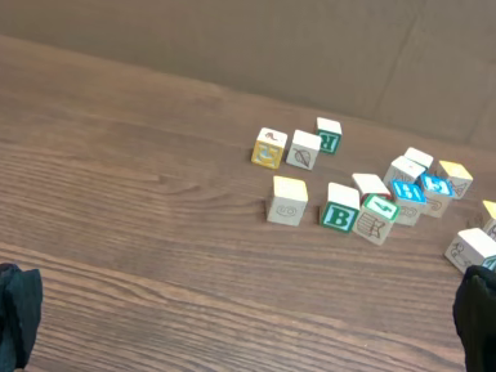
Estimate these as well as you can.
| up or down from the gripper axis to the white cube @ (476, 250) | down |
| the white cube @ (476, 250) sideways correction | right: 0.211 m |
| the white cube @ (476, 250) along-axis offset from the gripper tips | 0.212 m |
